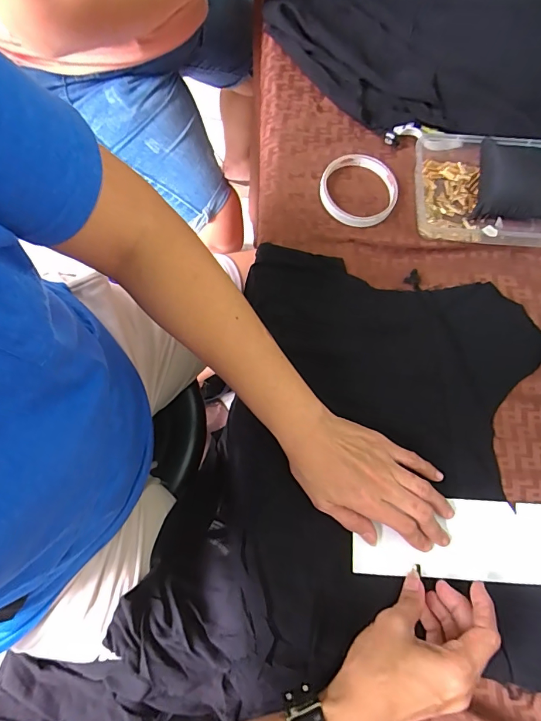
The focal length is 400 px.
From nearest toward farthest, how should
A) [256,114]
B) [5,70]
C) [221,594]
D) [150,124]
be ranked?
[5,70], [221,594], [150,124], [256,114]

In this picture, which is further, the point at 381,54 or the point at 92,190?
the point at 381,54

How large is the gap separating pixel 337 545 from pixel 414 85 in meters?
0.536

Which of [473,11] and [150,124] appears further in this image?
[150,124]

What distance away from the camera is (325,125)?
0.469m

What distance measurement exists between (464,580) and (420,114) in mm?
504

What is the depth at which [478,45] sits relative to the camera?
17.87 inches

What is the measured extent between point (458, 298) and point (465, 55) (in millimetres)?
283

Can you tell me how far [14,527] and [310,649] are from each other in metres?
0.265

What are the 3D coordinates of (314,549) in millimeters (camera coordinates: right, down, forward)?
(46, 199, 422)

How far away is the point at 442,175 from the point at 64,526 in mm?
513

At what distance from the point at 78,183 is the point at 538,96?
49.9 centimetres

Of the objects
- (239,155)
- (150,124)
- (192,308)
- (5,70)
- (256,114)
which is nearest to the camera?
(5,70)

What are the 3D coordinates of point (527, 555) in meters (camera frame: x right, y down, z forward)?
(0.244, 0.185, 0.382)

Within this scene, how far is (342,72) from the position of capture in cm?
47.5

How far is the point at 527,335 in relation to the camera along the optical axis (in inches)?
17.21

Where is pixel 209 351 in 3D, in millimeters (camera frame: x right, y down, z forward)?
(-50, -8, 333)

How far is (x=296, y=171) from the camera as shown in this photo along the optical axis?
450mm

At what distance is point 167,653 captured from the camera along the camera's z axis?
42.0 centimetres

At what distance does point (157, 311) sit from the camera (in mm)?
323

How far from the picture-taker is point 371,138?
46.7 centimetres

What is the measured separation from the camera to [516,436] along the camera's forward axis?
1.352ft

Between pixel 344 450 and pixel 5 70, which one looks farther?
pixel 344 450
